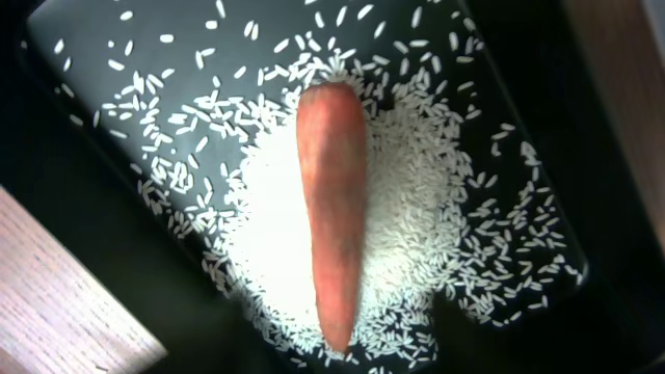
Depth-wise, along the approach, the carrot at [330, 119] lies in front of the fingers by 5.8 centimetres.
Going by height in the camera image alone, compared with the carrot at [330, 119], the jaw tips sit lower.
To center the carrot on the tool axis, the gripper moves 0.1 centimetres left and 3.8 centimetres up.
